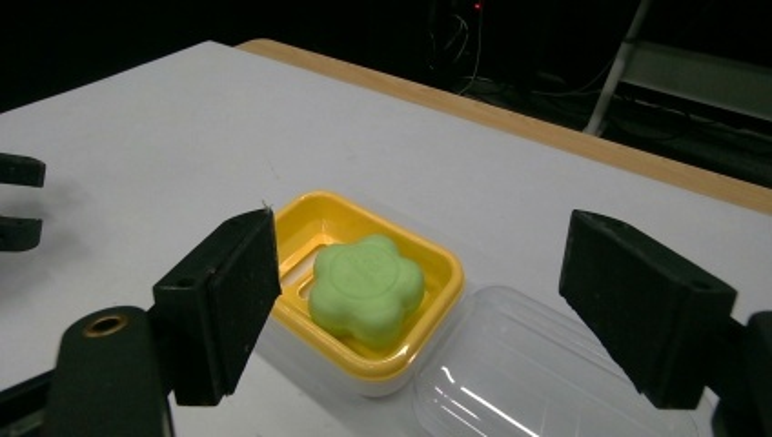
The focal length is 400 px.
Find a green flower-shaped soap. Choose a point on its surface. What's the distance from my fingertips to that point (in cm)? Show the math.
Where the fingertips would meet: at (416, 241), depth ≈ 11.2 cm
Green flower-shaped soap: at (365, 295), depth ≈ 20.6 cm
Forward = object depth − fingertip depth = 20.6 − 11.2 = 9.4 cm
Right of the fingertips ≈ -1.9 cm
Down from the fingertips ≈ 3.4 cm
Total distance = √(forward² + right² + down²) = √(9.4² + (-1.9)² + 3.4²) = 10.2 cm
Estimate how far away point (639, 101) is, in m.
1.711
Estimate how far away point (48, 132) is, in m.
0.414
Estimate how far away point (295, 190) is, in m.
0.341
